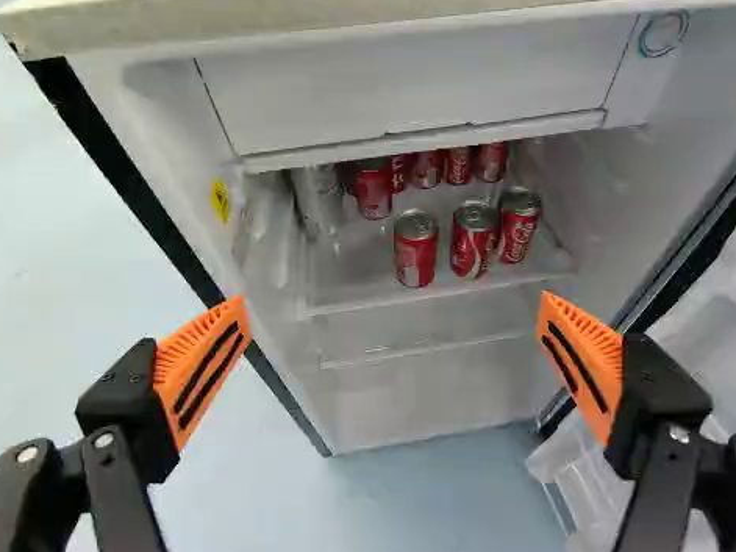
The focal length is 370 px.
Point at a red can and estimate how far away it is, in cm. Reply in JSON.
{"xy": [414, 246], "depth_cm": 45.6}
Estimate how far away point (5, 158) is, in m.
1.534
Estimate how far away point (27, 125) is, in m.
1.721
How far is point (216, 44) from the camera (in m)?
0.178
